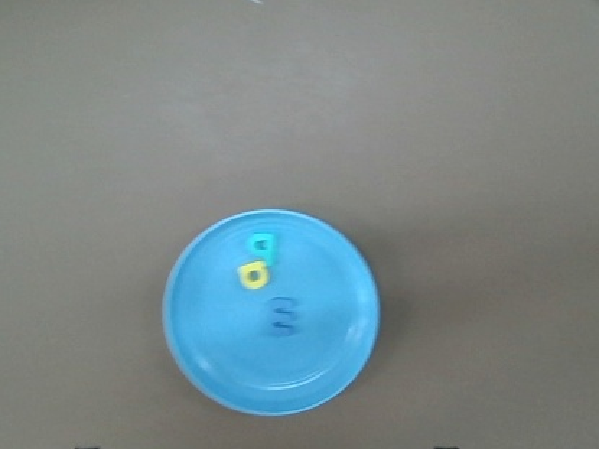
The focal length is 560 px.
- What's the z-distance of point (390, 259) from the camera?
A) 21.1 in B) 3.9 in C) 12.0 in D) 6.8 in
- A
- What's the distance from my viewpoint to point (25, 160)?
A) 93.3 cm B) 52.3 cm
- B
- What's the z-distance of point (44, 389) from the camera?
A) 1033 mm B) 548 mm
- B
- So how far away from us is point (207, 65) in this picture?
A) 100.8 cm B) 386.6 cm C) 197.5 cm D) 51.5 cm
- D
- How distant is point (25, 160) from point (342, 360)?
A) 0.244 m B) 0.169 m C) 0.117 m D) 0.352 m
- D
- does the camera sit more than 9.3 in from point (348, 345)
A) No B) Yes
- B
